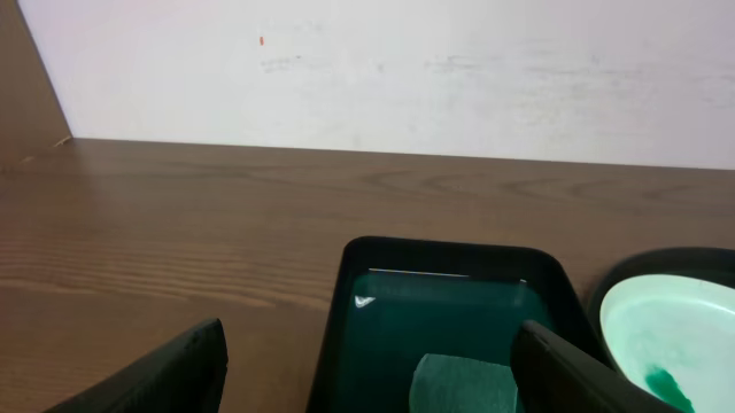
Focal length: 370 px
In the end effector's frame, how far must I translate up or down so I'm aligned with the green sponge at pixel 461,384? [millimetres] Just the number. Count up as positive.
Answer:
-124
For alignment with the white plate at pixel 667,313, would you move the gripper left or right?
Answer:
right
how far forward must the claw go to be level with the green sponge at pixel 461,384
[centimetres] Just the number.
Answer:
8.4
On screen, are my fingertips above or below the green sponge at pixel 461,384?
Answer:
above
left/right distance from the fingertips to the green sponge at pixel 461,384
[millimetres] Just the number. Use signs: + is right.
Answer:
56
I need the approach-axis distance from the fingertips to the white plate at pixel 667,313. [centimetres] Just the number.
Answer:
16.9
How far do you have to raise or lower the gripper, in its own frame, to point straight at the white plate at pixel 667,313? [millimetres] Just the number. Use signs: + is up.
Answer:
-145
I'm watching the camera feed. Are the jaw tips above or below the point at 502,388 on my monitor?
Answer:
above
